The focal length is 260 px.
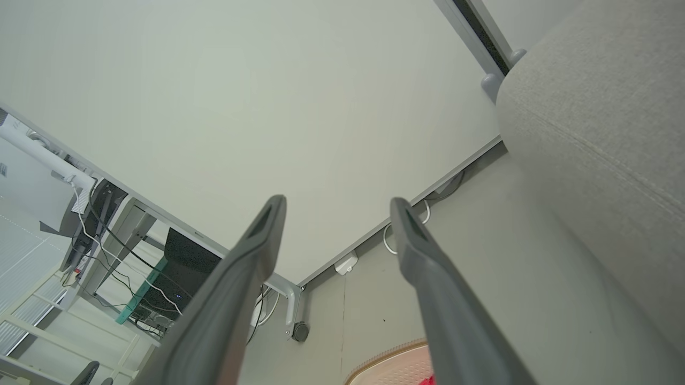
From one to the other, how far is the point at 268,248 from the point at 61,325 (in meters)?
3.28

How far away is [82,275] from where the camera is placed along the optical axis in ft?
4.20

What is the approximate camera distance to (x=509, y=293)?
1.737 ft

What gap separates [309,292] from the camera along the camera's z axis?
3.660ft

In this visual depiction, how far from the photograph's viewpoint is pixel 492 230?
649 mm

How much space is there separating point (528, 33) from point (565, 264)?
0.52 meters

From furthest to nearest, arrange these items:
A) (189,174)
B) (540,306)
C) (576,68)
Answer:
1. (189,174)
2. (540,306)
3. (576,68)

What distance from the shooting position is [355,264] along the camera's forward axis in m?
0.99

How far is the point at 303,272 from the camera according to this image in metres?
1.02

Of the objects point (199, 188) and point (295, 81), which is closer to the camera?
point (295, 81)

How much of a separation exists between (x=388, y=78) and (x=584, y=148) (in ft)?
1.59

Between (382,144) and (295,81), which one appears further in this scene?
(382,144)

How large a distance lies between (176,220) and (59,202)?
2.356ft

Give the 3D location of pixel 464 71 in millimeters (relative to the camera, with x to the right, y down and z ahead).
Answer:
(308, -297, 631)

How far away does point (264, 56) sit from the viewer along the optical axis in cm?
61.9

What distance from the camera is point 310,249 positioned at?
0.96 metres

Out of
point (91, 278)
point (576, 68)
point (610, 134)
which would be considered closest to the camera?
point (610, 134)

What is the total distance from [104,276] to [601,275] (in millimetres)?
1964

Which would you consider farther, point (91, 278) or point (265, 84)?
point (91, 278)

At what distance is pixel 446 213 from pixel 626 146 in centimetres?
61.5

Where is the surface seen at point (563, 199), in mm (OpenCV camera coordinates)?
(270, 9, 305)

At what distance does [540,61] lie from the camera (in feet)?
1.10

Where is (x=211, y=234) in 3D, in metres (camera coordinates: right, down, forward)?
(-0.453, 0.150, 0.925)
